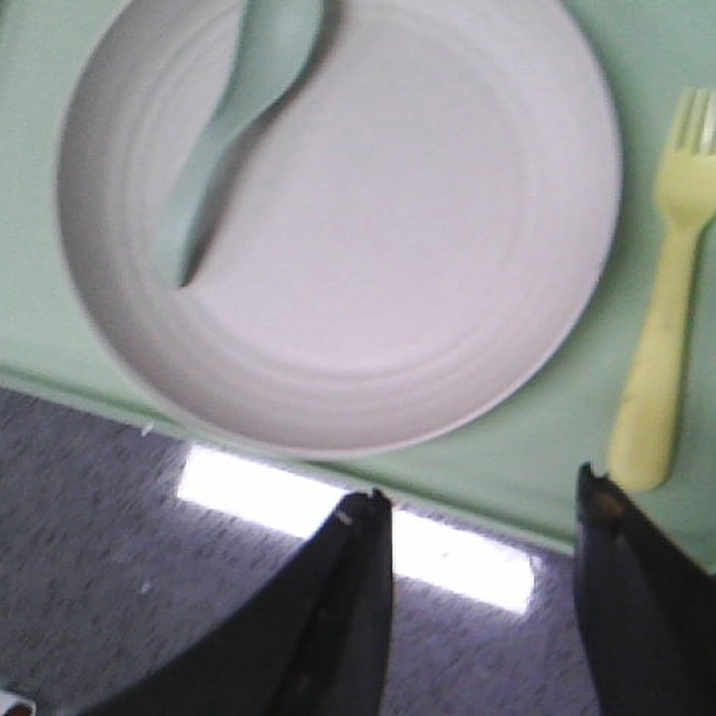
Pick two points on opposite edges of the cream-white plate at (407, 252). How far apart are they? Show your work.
Real span ≈ 21.7 cm
Edges: (61, 229), (613, 229)
Span in the image = 613 - 61 = 552 px
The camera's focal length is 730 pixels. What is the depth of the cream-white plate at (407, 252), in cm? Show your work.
Depth = focal length * real span / span in the image = 730 * 21.7 / 552 = 28.7 cm
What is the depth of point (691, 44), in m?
0.303
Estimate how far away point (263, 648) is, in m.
0.072
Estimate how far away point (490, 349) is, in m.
0.295
